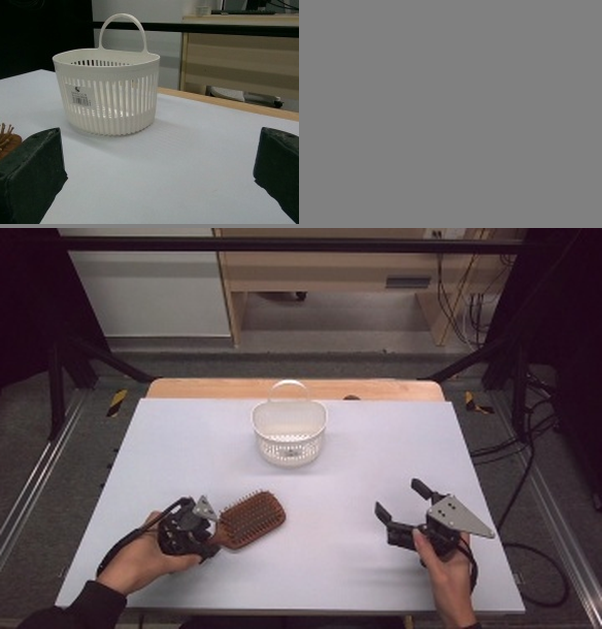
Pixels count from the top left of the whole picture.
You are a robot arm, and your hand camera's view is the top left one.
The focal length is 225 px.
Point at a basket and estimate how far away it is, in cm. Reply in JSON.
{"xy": [105, 92], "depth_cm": 28.5}
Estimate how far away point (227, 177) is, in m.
0.24
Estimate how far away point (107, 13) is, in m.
1.62
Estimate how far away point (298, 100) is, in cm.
129.4
